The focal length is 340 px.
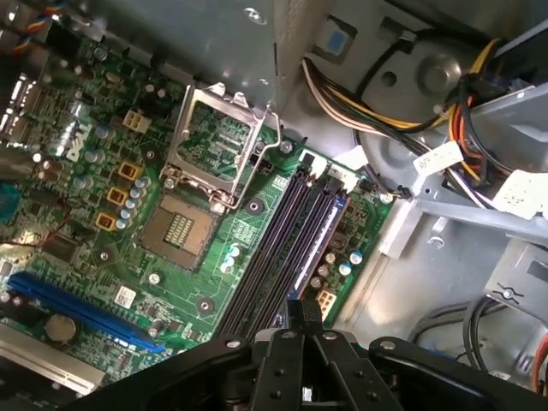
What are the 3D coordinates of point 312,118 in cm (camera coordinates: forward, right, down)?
(22.5, 2.5, -6.0)

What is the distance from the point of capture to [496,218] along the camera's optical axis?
0.135 meters

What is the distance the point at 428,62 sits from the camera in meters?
0.221

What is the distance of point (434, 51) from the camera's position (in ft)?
0.720

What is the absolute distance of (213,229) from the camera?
0.220 metres

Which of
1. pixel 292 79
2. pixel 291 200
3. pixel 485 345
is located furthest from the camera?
pixel 485 345

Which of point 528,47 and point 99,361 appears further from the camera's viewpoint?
point 99,361

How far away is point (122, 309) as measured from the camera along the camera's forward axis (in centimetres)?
22.9

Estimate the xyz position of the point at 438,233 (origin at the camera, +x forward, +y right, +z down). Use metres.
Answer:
(0.213, 0.104, 0.015)

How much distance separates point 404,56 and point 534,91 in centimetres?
10.4

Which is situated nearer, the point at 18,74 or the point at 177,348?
the point at 18,74

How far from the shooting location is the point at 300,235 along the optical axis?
0.217 m

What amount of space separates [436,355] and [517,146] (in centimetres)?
13.9

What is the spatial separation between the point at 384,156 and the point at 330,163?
0.041m

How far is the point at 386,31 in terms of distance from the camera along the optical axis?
219 millimetres

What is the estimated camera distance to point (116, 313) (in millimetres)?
229

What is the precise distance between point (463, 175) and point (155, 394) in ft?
0.668

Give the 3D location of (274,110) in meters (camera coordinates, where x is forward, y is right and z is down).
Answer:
(0.196, 0.000, -0.057)

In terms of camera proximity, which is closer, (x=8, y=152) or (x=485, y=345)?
(x=8, y=152)

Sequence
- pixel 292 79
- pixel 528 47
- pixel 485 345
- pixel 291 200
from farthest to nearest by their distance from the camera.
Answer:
pixel 485 345 > pixel 291 200 > pixel 292 79 > pixel 528 47

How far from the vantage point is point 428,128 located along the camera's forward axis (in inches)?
8.61

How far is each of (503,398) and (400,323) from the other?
0.575 feet

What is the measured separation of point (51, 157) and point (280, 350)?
0.674ft
